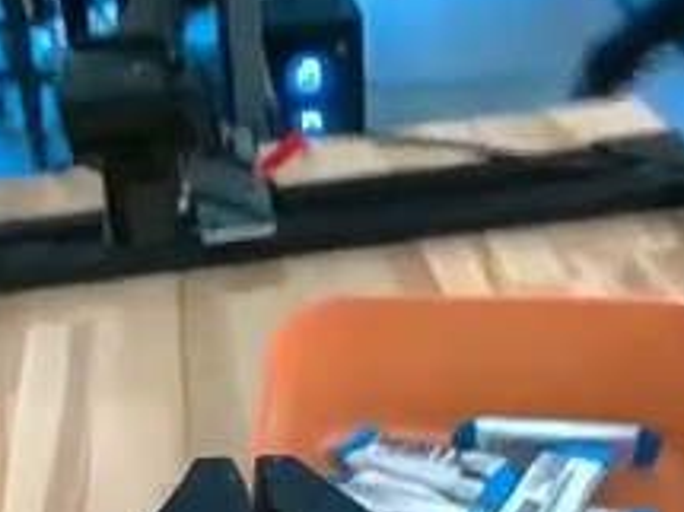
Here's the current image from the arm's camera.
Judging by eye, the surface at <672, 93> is 3.045 m from the camera.
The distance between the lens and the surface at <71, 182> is 0.823 m.
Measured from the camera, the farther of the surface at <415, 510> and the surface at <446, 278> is the surface at <446, 278>.
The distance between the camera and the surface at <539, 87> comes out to 3.106 m.
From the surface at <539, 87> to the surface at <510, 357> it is 2.679 m.
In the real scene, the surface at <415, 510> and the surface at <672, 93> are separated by 2.775 m, point to point.
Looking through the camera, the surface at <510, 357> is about 0.519 m away.
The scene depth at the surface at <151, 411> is 0.566 m.
